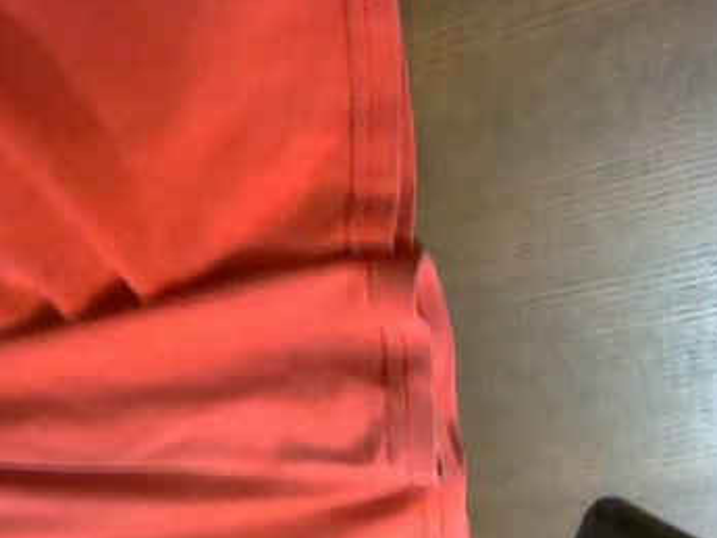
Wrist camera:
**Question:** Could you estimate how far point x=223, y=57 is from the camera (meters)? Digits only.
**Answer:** 0.202

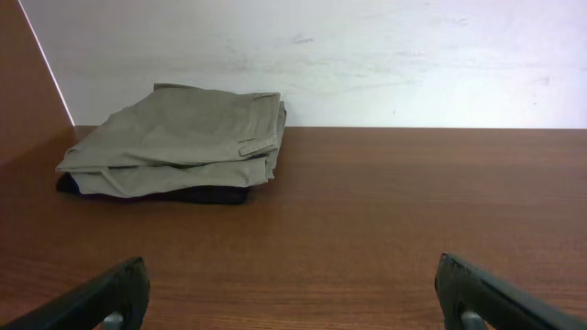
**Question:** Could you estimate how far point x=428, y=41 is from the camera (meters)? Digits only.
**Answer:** 0.530

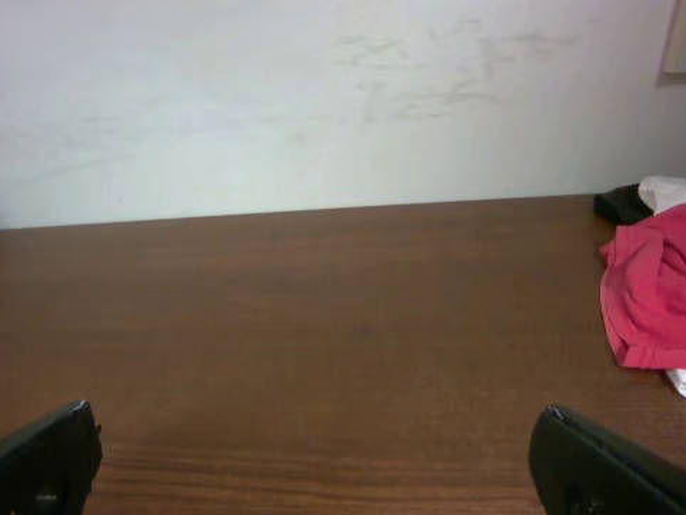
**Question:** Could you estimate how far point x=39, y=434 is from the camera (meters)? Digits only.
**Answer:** 0.073

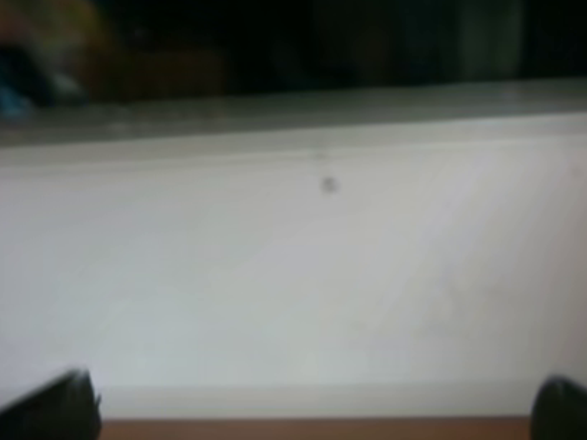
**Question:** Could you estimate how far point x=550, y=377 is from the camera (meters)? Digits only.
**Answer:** 0.605

